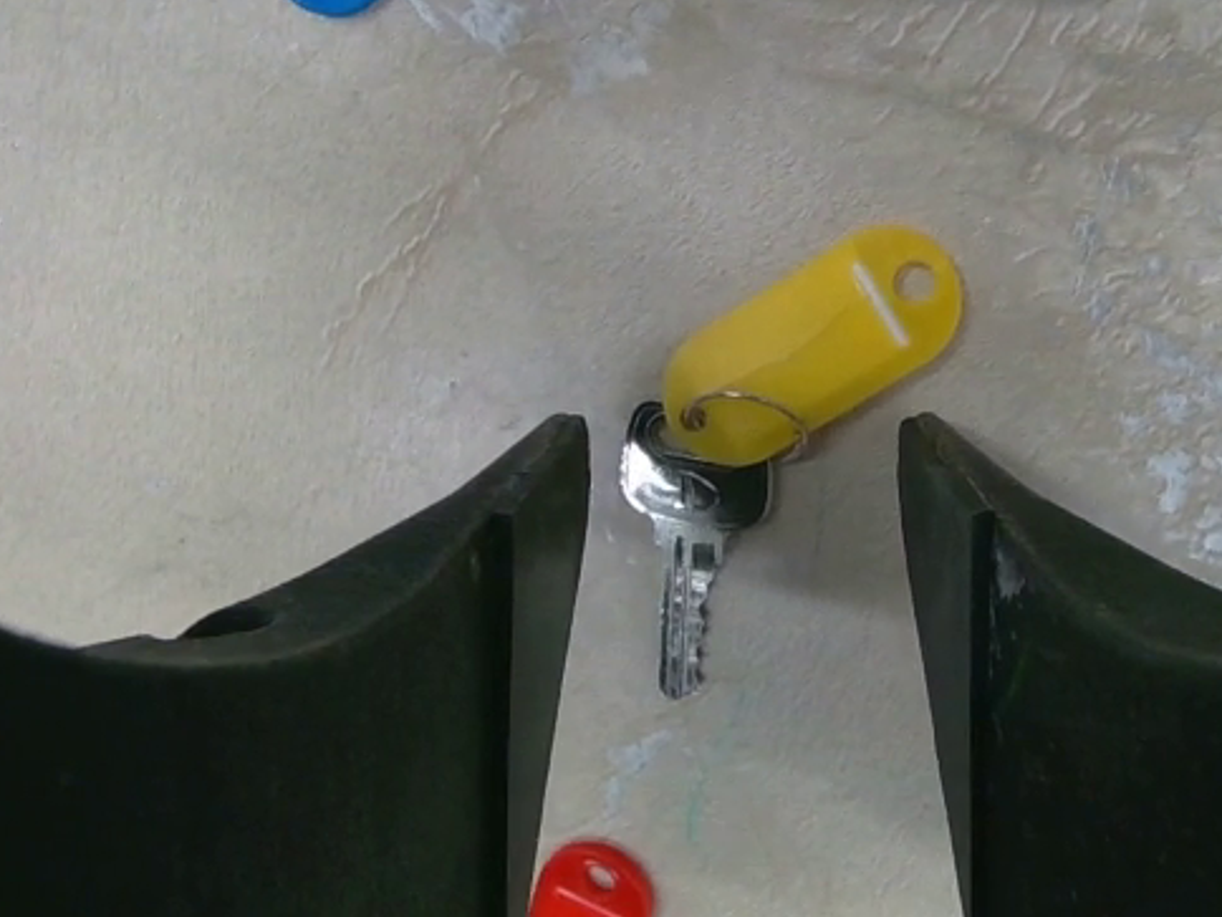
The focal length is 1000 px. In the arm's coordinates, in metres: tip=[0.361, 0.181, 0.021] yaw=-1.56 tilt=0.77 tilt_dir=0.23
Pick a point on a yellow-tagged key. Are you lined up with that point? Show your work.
Yellow-tagged key: at (869, 314)
Spot straight below the gripper: (744, 430)
Offset right in the picture ≈ 0.018 m
Offset up in the picture ≈ 0.018 m
Picture right, in the arm's axes = (cos(yaw), sin(yaw)) = (cos(-1.56), sin(-1.56)) = (0.011, -1.000)
Picture up, in the arm's axes = (-sin(yaw), cos(yaw)) = (1.000, 0.011)
Move = offset right · picture right + offset up · picture up = 0.018 · (0.011, -1.000) + 0.018 · (1.000, 0.011) = (0.018, -0.018) m
Target = tip + move = (0.361, 0.181) + (0.018, -0.018) = (0.379, 0.163) m
Distance to move = √(0.018² + (-0.018)²) = 0.025 m
Lined up (within 0.02 m)? 0.025 ≥ 0.02, so no
